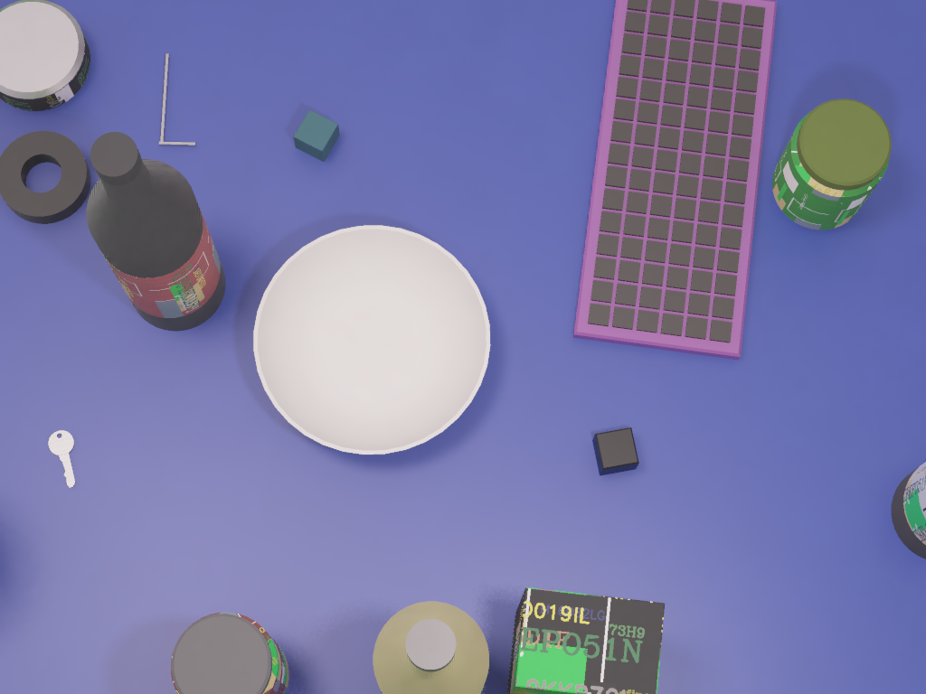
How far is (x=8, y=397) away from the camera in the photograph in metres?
1.46

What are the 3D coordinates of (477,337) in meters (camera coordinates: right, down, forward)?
(0.011, -0.007, 1.432)

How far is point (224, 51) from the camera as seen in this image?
152.6 cm

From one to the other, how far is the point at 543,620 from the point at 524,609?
0.57 inches

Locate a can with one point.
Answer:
[41,55]

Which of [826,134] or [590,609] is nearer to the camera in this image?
[590,609]

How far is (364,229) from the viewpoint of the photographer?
1.44 m

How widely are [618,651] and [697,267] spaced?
0.36 metres

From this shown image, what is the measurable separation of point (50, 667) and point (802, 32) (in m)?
0.78

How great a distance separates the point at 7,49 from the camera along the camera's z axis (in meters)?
1.49

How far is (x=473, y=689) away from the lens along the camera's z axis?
1213mm

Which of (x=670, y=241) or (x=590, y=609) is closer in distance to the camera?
(x=590, y=609)

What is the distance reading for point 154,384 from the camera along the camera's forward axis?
4.786 ft

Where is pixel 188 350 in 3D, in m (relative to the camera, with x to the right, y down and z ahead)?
(-0.214, 0.002, 1.466)

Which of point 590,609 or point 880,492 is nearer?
point 590,609

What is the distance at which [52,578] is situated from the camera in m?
1.42

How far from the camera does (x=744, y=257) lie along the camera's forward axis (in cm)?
147.6

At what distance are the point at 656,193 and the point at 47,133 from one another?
0.48m
